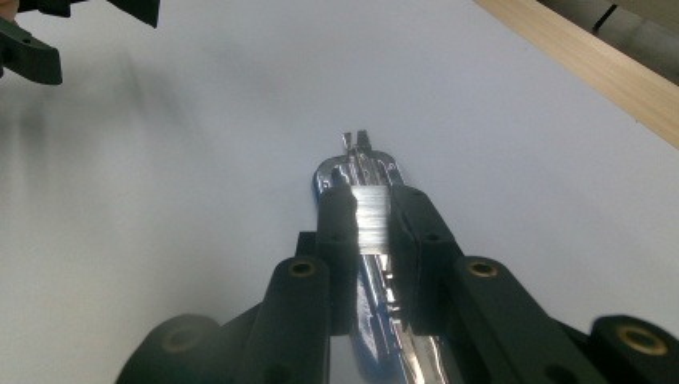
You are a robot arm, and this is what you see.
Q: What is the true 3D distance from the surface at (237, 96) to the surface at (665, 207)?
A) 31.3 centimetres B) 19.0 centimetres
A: A) 31.3 centimetres
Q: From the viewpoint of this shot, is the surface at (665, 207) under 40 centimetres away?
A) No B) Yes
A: B) Yes
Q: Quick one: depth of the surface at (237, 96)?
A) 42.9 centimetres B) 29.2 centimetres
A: B) 29.2 centimetres
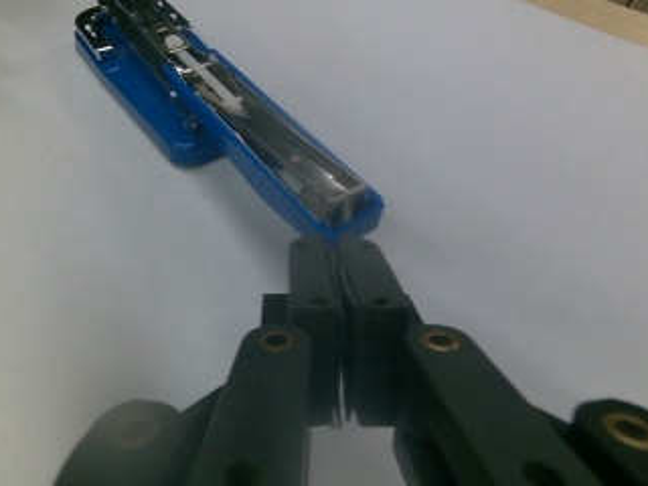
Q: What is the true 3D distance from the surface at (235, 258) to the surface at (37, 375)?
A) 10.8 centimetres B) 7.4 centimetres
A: B) 7.4 centimetres
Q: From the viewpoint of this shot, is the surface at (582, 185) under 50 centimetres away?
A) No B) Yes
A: B) Yes
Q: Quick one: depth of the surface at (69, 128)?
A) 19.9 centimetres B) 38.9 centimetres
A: A) 19.9 centimetres
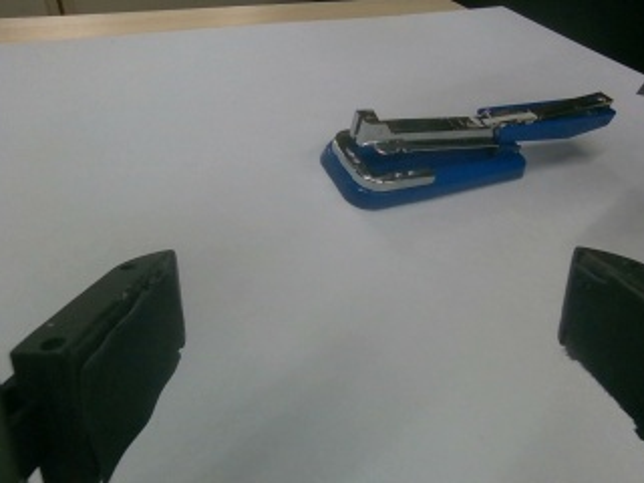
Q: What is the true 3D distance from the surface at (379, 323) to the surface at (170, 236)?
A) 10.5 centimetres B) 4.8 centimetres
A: A) 10.5 centimetres
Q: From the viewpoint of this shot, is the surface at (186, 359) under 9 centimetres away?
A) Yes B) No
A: B) No
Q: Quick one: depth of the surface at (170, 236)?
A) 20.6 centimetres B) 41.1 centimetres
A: A) 20.6 centimetres
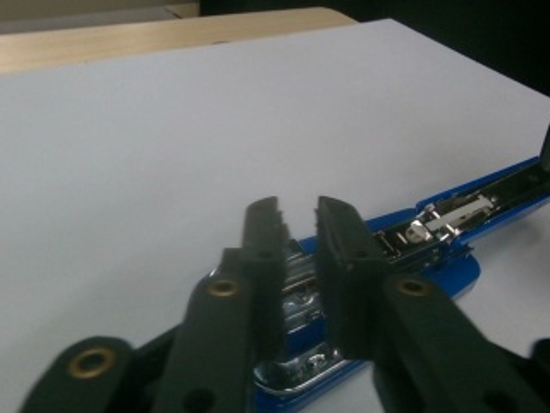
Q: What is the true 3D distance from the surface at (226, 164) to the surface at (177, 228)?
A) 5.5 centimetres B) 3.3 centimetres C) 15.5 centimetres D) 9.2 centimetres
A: A) 5.5 centimetres
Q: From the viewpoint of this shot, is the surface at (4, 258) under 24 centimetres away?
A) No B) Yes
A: B) Yes
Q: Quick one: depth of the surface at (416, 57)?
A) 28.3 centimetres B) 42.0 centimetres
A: B) 42.0 centimetres
